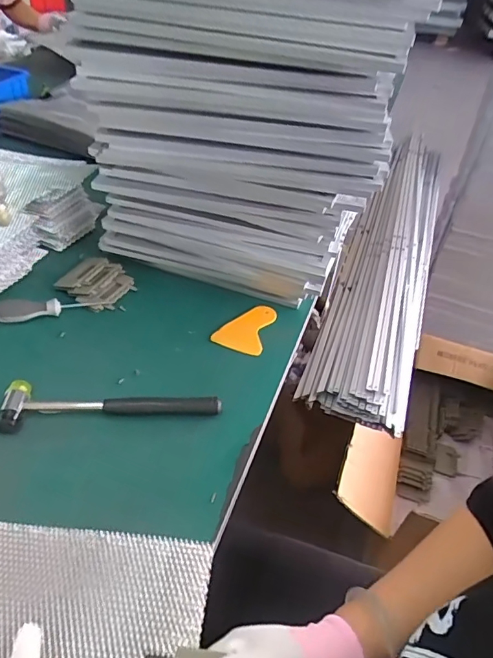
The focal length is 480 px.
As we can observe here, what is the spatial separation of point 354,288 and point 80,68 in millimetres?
669

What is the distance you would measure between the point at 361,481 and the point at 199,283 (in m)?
0.46

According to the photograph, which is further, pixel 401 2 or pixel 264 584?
pixel 264 584

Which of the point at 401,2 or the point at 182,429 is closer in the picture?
the point at 401,2

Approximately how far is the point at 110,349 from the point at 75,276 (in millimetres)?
154

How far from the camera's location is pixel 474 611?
0.886 feet

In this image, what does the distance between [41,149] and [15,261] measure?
1.651 ft

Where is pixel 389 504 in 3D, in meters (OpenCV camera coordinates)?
(0.253, 0.311, 0.855)

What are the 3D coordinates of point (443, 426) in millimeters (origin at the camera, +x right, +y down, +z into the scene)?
(462, 228, 1129)

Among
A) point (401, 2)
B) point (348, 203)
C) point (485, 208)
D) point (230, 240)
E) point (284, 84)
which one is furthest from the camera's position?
point (485, 208)

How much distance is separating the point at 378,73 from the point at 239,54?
0.470 ft

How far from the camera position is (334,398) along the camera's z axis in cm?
80.2

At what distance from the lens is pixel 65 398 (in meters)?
0.56

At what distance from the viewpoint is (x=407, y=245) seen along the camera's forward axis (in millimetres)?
1090

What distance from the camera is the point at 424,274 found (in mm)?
1109

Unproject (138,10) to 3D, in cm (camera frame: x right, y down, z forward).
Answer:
(-10.8, -32.1, 48.6)

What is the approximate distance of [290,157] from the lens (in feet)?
1.85

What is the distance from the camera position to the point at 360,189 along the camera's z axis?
1.880 feet

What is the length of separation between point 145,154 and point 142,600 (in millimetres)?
482

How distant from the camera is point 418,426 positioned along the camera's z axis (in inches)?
44.15

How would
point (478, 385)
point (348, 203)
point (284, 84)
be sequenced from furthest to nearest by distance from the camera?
point (478, 385), point (348, 203), point (284, 84)

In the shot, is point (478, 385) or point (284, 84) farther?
point (478, 385)

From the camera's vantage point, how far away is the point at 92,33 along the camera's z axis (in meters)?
0.52
